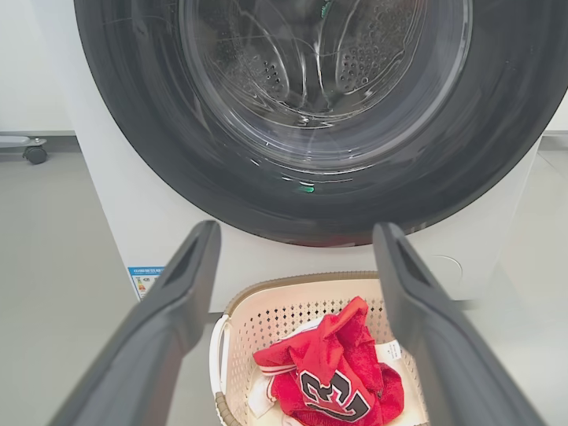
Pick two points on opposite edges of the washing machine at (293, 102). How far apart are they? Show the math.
True size: about 50.7 cm
Edges: (67, 102), (559, 102)
Size in pixels = 559 - 67 = 492 px
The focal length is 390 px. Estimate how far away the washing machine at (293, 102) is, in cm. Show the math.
Depth = focal length * true size / size in pixels = 390 * 50.7 / 492 = 40.2 cm
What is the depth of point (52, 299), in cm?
68.2
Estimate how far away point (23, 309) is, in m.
0.664
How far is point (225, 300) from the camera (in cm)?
61.0
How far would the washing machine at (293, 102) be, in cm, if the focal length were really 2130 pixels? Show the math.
Depth = focal length * true size / size in pixels = 2130 * 50.7 / 492 = 219.5 cm
